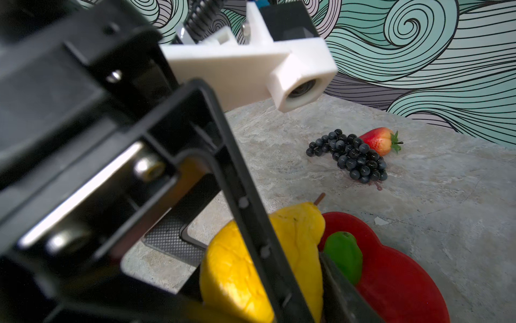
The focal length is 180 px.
Query: Compute the x-y correction (gripper frame, no approach) needed to point the gripper at the red bowl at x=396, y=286.
Result: Right: 158 mm, down: 137 mm
Query: The gripper needs to line up with the yellow fruit; what side-to-side move does that take?
Result: Left: 11 mm
Query: How far must I push the gripper forward so the fingertips line up with the red bowl?
Result: 66 mm
